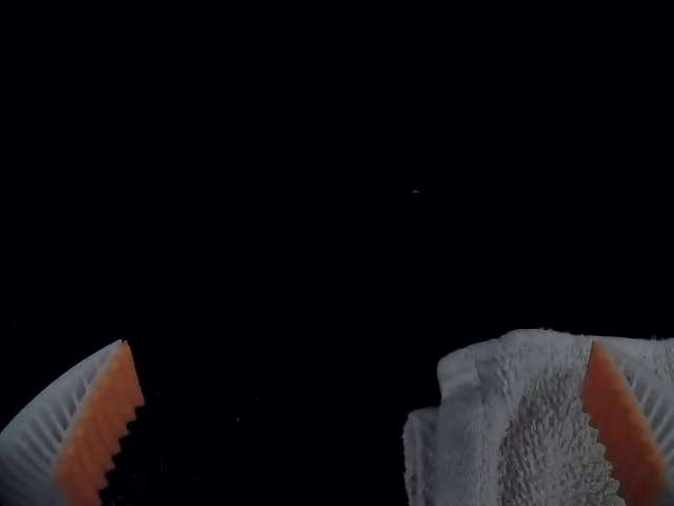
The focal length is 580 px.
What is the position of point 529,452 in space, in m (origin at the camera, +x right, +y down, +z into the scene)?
(0.047, 0.055, 0.155)

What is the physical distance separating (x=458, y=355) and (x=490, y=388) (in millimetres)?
15

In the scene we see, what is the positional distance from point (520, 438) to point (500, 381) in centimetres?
1.8

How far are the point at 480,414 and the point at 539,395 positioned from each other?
0.020 m

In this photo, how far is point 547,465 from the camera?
154mm

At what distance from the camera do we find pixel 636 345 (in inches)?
7.13

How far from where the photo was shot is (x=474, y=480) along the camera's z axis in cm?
15.0

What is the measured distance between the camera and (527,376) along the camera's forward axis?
164mm

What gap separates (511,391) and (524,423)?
1.1 centimetres

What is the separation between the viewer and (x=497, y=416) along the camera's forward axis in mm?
158

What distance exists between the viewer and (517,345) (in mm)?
167

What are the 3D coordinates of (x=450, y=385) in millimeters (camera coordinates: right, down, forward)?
(24, 36, 167)

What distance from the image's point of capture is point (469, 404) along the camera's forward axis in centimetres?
16.0

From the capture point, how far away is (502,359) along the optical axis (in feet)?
0.542

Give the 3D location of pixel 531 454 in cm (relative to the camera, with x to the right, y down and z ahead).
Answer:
(4.8, 5.6, 15.5)

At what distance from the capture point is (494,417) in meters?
0.157

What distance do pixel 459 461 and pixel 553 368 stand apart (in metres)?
0.041

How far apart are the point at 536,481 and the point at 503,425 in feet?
0.067
